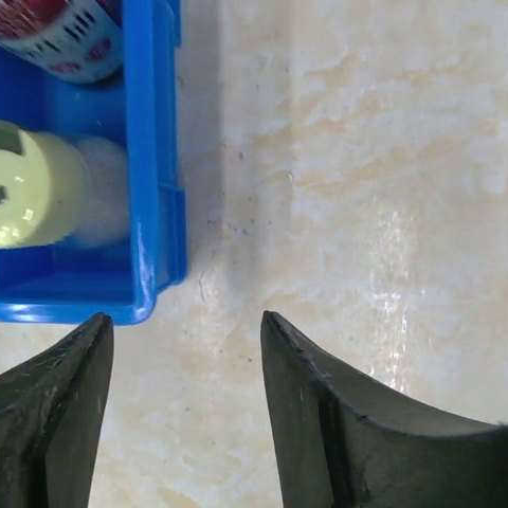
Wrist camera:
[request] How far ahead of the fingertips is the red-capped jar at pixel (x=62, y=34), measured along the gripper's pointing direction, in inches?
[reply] The red-capped jar at pixel (x=62, y=34): 4.2 in.
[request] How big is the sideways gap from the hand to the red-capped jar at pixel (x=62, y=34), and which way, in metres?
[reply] About 0.051 m to the left.
